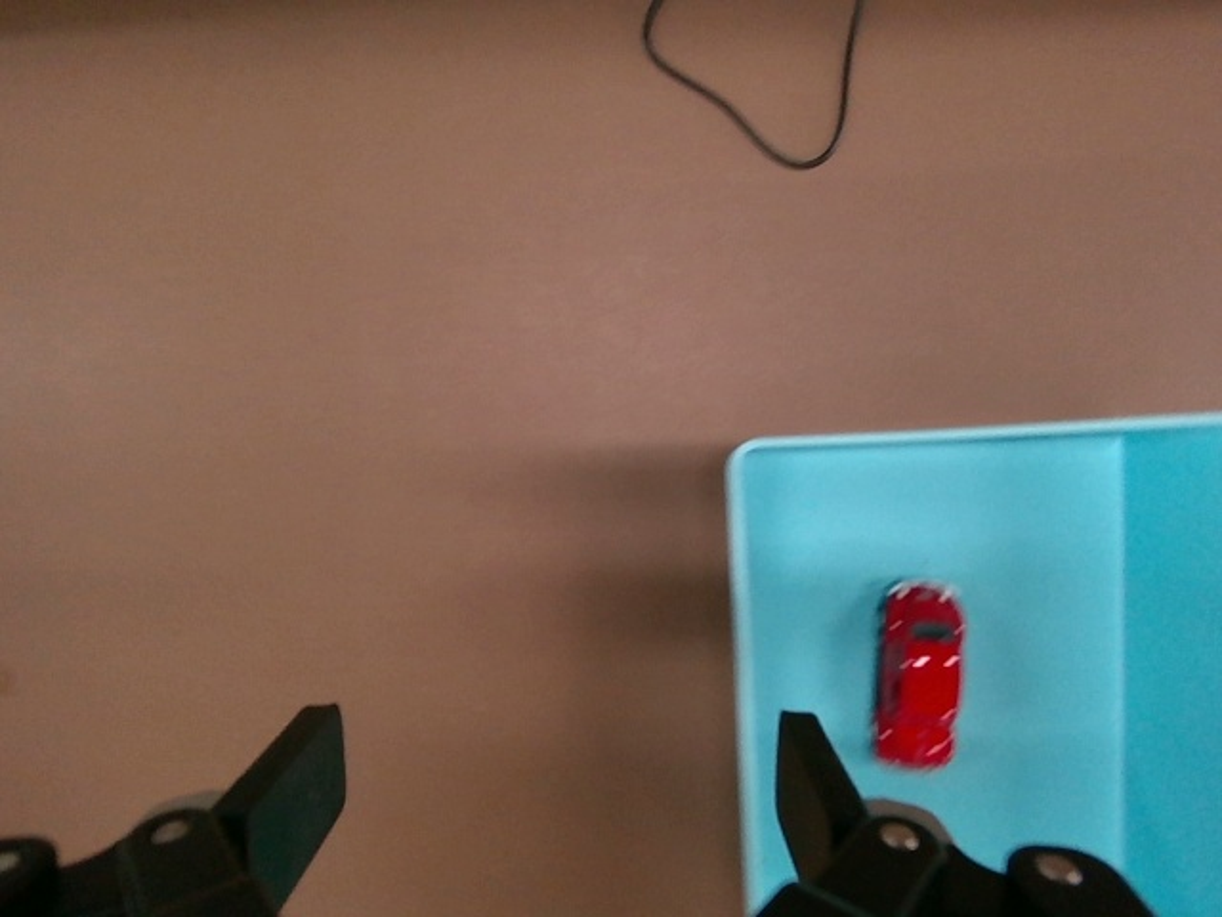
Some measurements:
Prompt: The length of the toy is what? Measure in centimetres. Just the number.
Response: 10.6

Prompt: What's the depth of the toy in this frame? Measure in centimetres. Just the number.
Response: 40.6

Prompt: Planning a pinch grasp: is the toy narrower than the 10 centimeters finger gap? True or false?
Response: True.

